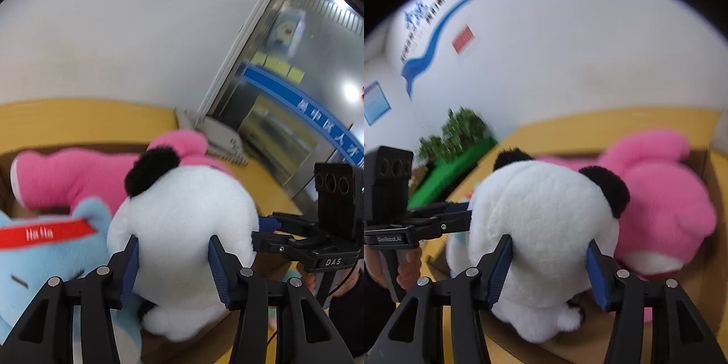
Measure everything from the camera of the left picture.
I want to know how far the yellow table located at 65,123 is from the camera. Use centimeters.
Approximately 38.1 centimeters.

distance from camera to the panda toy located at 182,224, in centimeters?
Estimated at 11.6 centimeters.

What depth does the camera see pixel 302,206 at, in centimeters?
Around 67.7 centimeters.

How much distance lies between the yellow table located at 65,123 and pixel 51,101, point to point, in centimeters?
I get 20.0 centimeters.

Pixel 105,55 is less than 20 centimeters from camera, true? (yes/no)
no

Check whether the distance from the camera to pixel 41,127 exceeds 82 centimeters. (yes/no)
no

